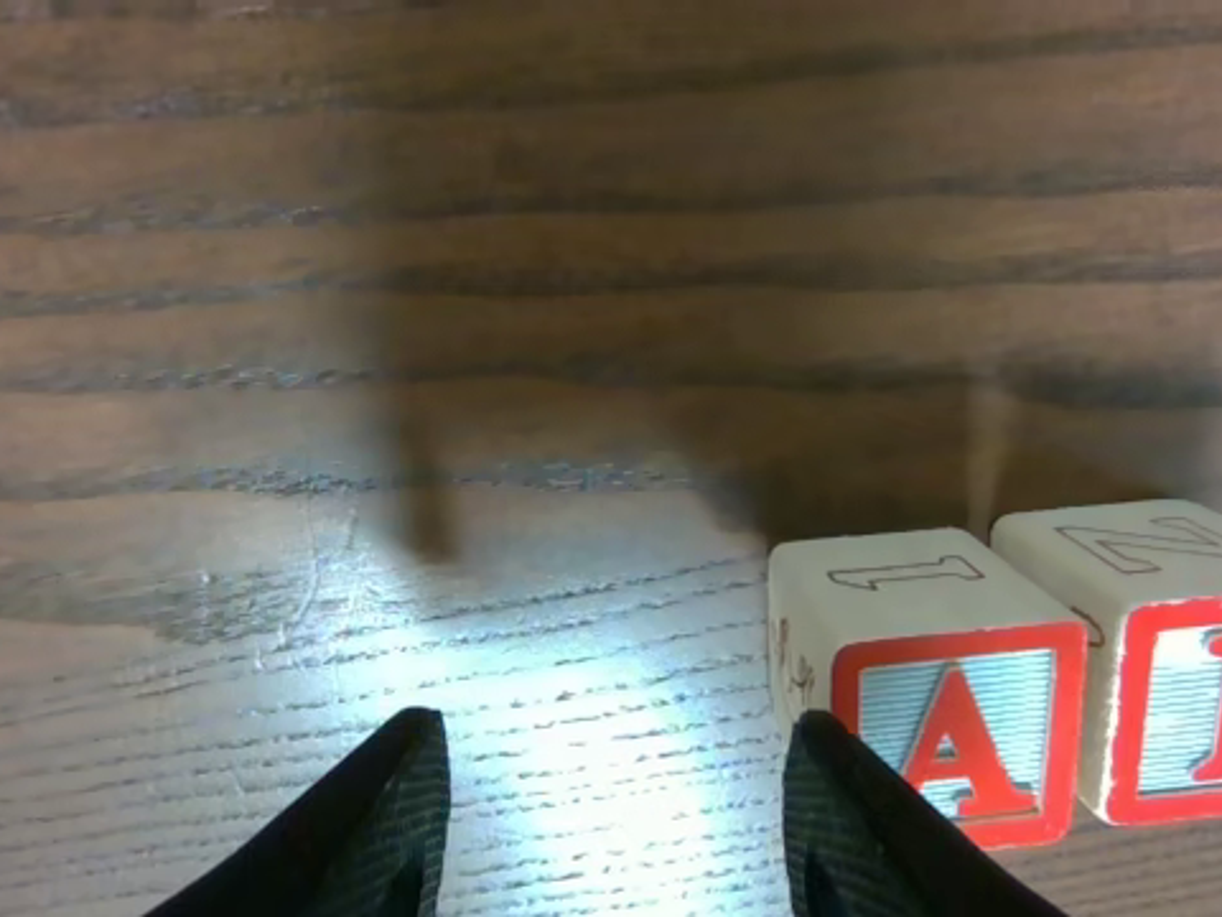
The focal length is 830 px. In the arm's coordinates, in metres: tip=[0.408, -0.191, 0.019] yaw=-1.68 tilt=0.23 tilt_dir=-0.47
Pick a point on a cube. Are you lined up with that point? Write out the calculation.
Cube: at (925, 694)
Going straight down, the gripper lands at: (588, 647)
Gap right in the image: about 0.036 m
Gap up in the image: about 0.008 m (measured in the arm's xy plane; from this camera angle, the point appears below the landing spot)
Image right, in the arm's axes = (cos(yaw), sin(yaw)) = (cos(-1.68), sin(-1.68)) = (-0.109, -0.994)
Image up, in the arm's axes = (-sin(yaw), cos(yaw)) = (0.994, -0.109)
Move = gap right * image right + gap up * image up = 0.036 * (-0.109, -0.994) + 0.008 * (0.994, -0.109) = (0.004, -0.037) m
New position = tip + move = (0.408, -0.191) + (0.004, -0.037) = (0.412, -0.228) m
Length of the move = sqrt(0.004^2 + (-0.037)^2) = 0.037 m
Lined up (within 0.02 m)? 0.037 >= 0.02, so no
